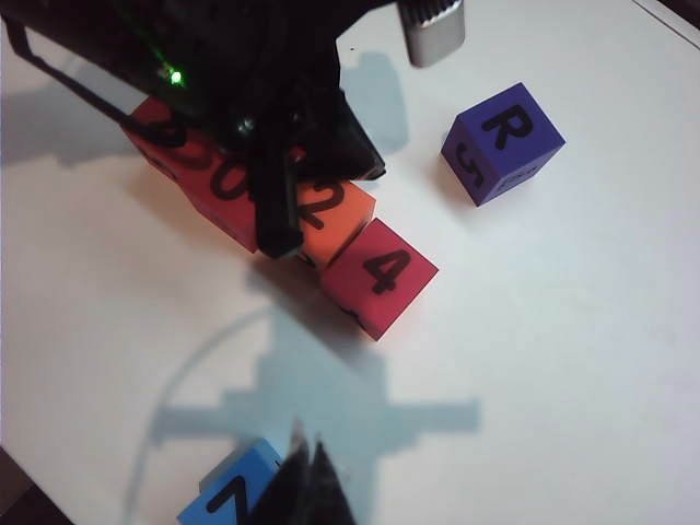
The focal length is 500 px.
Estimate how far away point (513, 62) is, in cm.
38.8
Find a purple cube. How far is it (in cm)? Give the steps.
Location: (499, 142)
Endpoints: (455, 172), (544, 113)
Size in the image = sqrt((544 - 455)^2 + (172 - 113)^2) = 107 px
True size ≈ 6.8 cm
Depth = focal length * true size / size in the image = 500 * 6.8 / 107 = 31.8 cm
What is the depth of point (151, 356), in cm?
32.0
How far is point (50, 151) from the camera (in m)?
0.35
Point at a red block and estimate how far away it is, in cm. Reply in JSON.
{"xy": [210, 175], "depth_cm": 29.8}
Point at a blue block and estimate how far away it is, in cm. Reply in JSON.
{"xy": [226, 500], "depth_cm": 25.4}
